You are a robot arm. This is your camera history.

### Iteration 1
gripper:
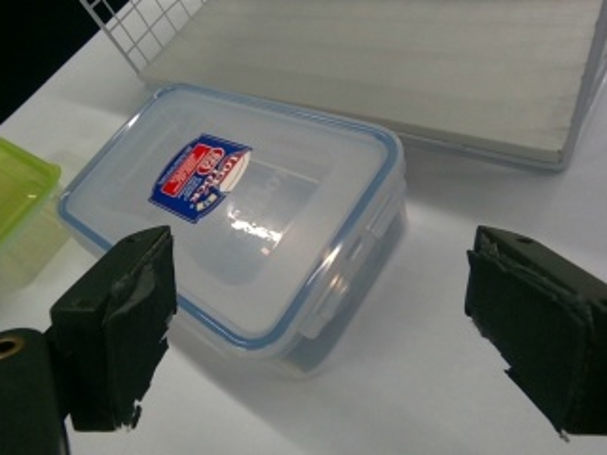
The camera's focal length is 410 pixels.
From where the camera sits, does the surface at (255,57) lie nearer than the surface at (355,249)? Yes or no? no
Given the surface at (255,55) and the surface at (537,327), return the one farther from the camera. the surface at (255,55)
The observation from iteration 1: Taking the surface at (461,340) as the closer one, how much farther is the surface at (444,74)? 7.6 cm

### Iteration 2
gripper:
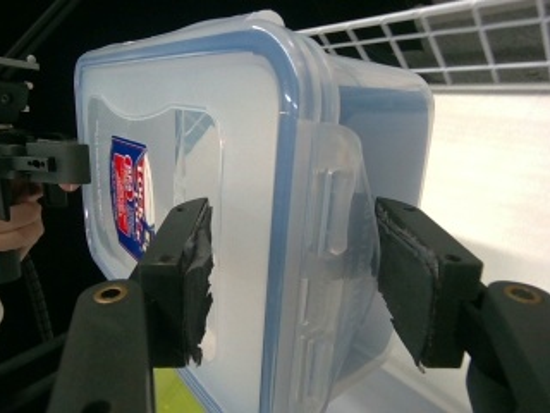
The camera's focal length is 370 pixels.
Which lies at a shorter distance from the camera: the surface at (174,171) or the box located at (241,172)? the box located at (241,172)
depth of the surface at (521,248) 32.8 cm
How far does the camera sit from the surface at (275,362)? 8.5 cm
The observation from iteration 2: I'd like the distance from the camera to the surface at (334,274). 8.6 cm
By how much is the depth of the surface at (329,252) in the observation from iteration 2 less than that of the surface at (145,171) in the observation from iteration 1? 15.5 cm
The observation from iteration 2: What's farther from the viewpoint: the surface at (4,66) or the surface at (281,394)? the surface at (4,66)
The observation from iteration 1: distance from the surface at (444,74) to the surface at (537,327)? 24.3 cm
